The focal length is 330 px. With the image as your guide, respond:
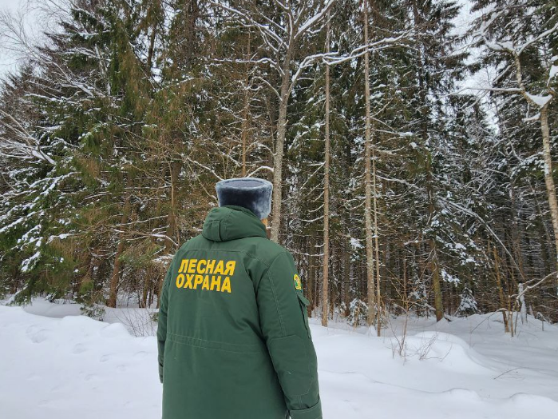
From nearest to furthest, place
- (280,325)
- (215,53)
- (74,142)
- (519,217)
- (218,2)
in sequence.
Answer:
(280,325), (218,2), (215,53), (74,142), (519,217)

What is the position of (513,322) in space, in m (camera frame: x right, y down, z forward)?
(7.81, 3.82, 11.68)

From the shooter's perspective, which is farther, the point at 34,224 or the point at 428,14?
the point at 428,14

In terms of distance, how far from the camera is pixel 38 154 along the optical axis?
32.1 feet

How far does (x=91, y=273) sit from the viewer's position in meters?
11.1

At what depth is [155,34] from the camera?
420 inches

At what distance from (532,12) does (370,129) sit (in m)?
5.24

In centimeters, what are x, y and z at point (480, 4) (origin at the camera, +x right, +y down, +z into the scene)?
(572, -586, 1022)

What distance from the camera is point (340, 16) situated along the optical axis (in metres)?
10.5

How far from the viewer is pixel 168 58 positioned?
386 inches

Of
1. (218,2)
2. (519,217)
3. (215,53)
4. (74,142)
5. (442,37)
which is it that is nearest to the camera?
(218,2)

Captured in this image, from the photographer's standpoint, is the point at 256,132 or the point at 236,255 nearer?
the point at 236,255

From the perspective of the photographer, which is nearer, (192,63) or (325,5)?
(325,5)

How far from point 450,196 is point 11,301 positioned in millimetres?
16499

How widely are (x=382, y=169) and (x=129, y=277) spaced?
1096 centimetres

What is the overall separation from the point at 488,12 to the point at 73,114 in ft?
38.8

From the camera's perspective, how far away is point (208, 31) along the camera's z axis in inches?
348

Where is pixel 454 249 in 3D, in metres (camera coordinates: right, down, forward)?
(6.99, 1.62, 13.90)

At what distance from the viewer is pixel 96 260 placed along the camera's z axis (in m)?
10.8

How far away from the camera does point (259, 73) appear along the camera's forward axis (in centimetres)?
962

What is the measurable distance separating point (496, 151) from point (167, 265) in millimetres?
14061

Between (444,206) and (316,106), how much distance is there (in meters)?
6.91

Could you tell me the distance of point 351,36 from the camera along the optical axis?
11455mm
